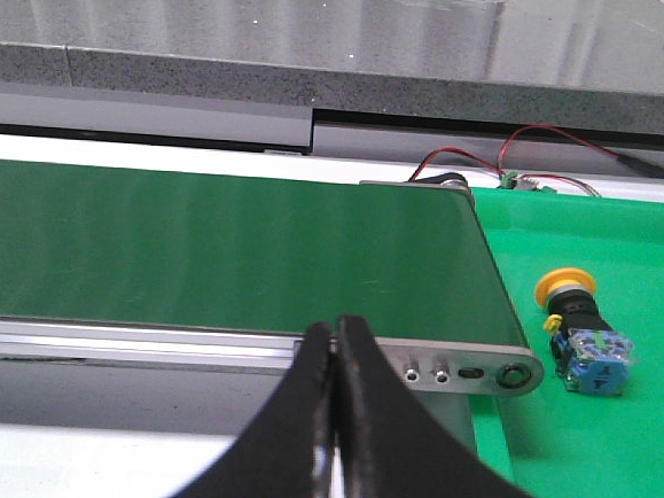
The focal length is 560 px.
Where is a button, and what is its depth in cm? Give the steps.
Location: (580, 329)
Edge pixels: (569, 267), (603, 394)
Apparent size = sqrt((603 - 569)**2 + (394 - 267)**2) = 131 px
Actual size ~ 8.1 cm
Depth = focal length * actual size / apparent size = 560 * 8.1 / 131 = 34.6 cm
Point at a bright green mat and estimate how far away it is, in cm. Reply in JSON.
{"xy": [634, 430], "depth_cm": 29.7}
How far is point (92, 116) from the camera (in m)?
0.541
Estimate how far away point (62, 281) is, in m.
0.275
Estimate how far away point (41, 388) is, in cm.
27.9
